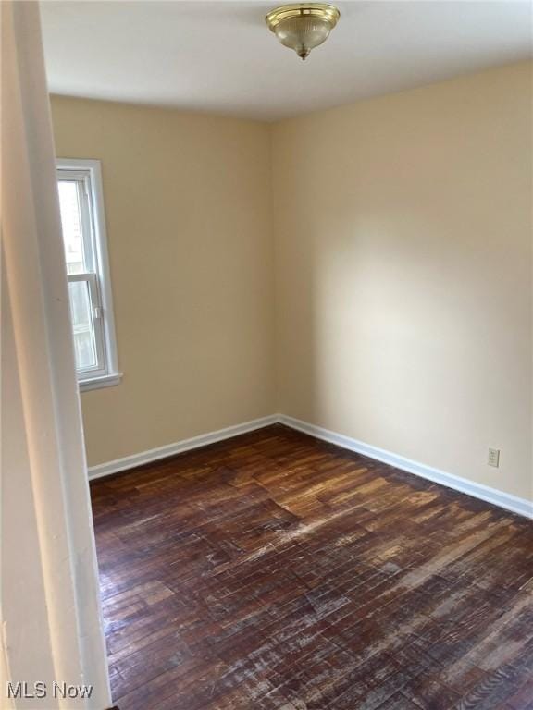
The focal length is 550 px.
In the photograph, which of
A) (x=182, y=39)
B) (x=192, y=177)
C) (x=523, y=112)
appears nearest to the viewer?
(x=182, y=39)

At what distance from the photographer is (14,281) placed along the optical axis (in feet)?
1.42

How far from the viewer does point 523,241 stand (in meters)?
2.91

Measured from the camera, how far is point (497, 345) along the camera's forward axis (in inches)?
122

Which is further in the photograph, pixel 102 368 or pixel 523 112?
pixel 102 368

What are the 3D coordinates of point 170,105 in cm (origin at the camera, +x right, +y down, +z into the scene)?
(-63, -163, 359)

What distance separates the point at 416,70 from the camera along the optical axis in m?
2.88

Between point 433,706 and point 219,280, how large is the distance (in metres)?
3.09

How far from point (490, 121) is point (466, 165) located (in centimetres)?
25

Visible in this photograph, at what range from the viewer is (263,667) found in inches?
82.2

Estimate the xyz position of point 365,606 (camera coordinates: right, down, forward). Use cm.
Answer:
(44, 111, 241)

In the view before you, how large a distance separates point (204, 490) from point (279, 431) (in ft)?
3.82

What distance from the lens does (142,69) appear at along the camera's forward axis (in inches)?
107

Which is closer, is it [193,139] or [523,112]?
[523,112]

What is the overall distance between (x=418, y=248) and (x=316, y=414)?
1627mm

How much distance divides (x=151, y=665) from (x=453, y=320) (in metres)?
2.42

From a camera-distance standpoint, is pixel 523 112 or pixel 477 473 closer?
pixel 523 112

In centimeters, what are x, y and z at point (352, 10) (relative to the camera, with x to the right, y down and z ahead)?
(32, -129, 204)

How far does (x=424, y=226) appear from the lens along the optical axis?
3373 millimetres

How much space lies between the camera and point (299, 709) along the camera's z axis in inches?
74.5

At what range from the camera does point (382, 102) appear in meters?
3.46

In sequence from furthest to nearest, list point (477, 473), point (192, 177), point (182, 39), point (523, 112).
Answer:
point (192, 177) → point (477, 473) → point (523, 112) → point (182, 39)

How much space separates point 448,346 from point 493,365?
31cm
